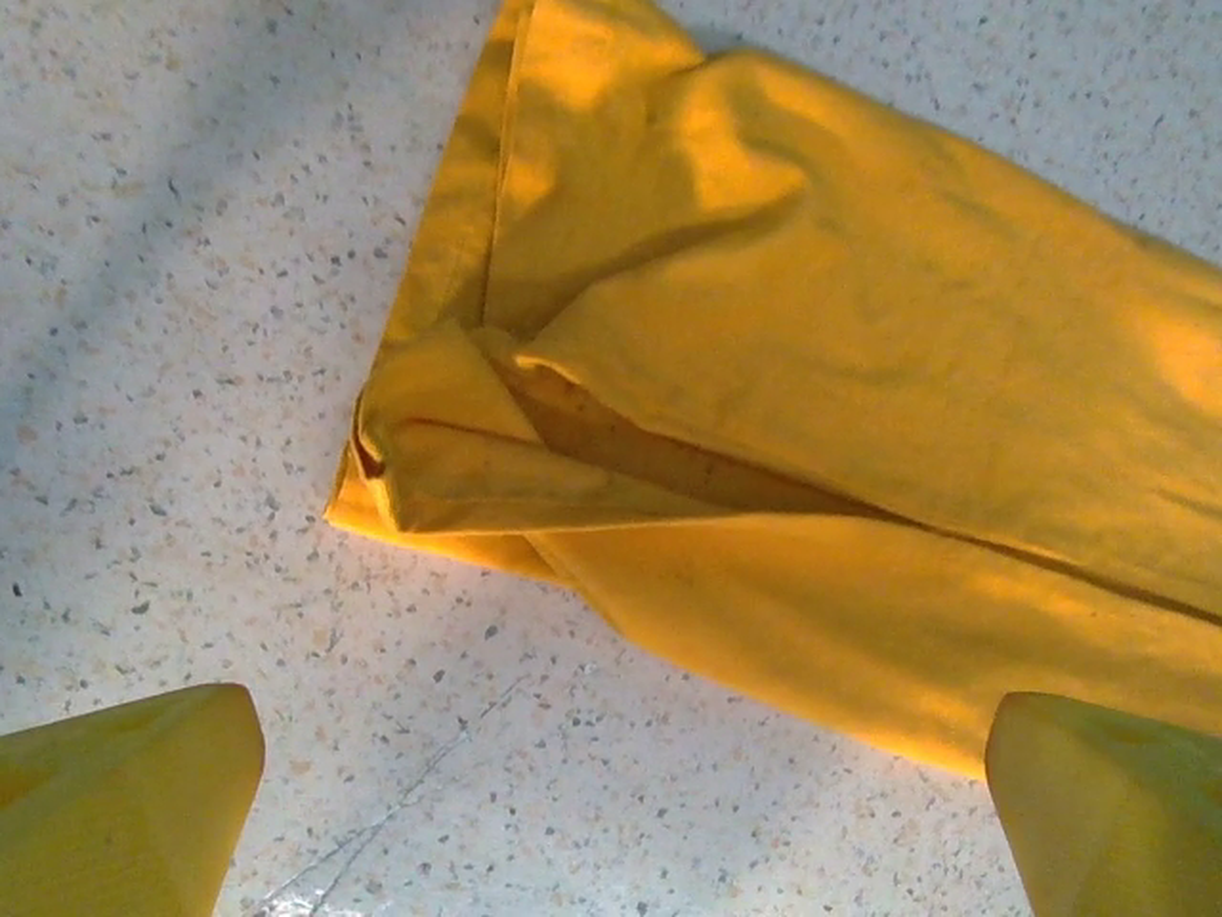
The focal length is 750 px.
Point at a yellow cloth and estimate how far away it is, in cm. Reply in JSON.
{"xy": [753, 363], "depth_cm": 23.6}
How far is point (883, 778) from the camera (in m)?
0.246
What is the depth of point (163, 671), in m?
0.193
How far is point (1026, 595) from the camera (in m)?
0.258
